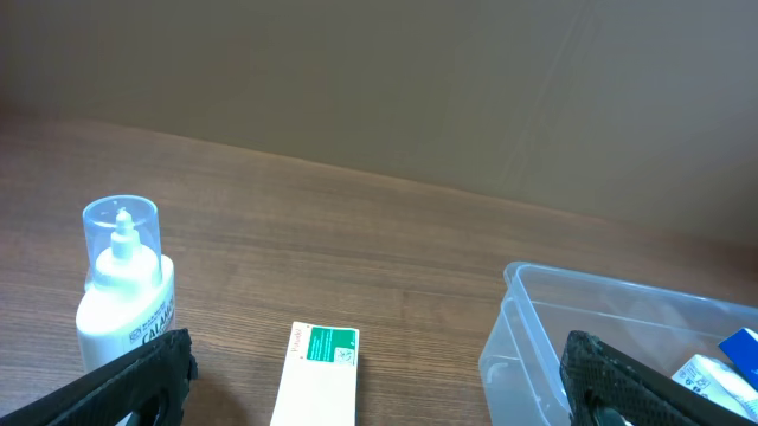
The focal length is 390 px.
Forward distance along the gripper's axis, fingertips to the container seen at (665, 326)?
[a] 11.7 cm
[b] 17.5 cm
b
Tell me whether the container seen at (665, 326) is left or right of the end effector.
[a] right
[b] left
a
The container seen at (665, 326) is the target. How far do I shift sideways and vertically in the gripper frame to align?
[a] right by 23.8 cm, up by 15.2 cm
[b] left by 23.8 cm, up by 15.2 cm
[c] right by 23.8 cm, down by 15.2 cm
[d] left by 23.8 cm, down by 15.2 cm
c
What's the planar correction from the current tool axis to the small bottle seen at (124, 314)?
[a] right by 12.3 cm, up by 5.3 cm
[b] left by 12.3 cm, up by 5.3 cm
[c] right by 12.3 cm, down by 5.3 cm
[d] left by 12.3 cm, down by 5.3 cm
d
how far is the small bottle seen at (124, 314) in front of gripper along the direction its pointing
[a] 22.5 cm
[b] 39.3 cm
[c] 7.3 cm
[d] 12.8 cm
c
